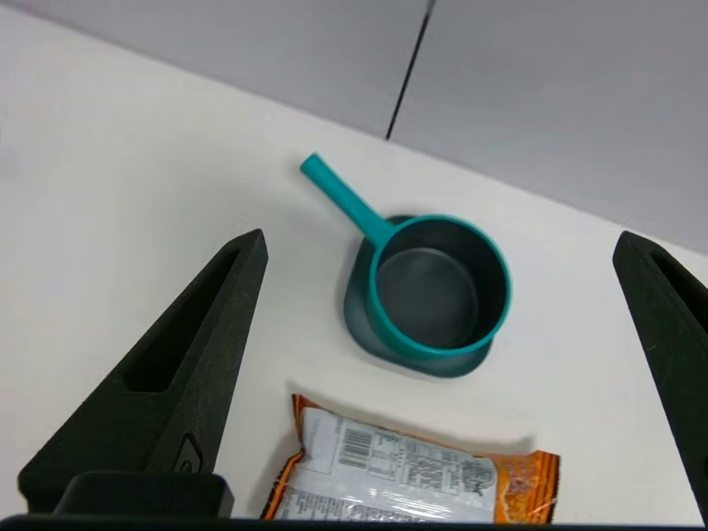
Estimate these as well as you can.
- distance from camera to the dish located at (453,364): 0.372 metres
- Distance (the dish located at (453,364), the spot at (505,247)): 0.145 metres
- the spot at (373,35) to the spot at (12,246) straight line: 0.328 metres
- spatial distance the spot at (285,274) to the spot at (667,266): 0.348 metres
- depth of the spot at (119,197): 0.427 metres
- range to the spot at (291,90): 0.450 metres
